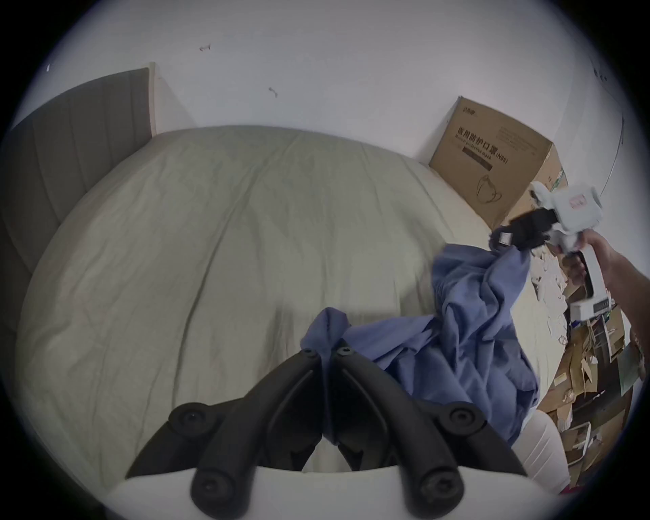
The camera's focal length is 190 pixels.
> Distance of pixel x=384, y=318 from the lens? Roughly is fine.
Roughly 23 cm.
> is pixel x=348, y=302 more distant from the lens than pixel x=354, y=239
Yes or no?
No.
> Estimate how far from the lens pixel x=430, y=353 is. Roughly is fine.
Roughly 19 cm.
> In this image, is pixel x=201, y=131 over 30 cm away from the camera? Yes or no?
Yes.
